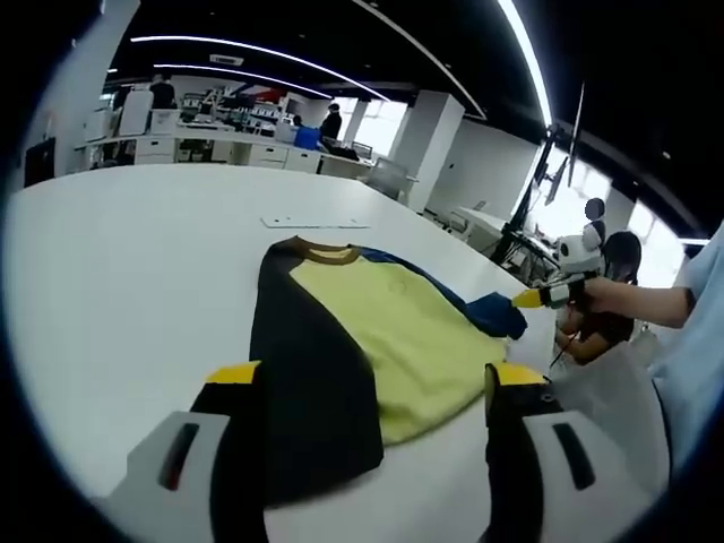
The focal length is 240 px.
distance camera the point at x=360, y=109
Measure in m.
5.44

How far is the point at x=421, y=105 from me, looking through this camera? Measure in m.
3.86

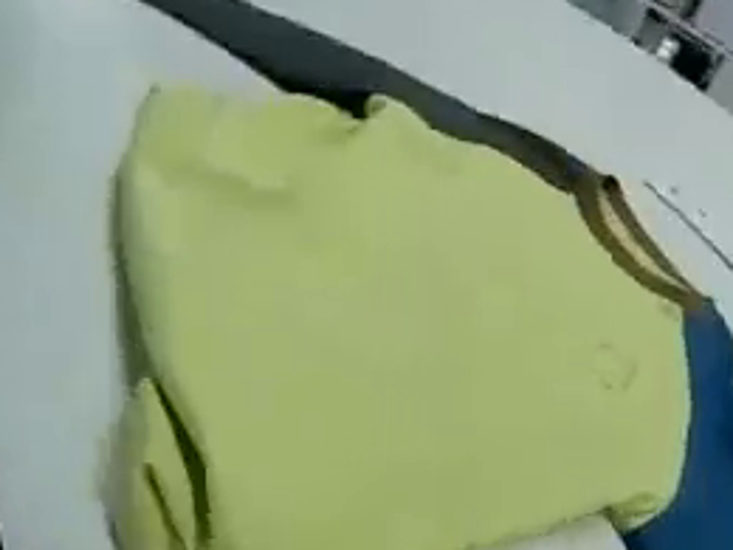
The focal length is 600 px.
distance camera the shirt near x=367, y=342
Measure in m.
0.24

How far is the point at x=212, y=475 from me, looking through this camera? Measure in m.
0.16

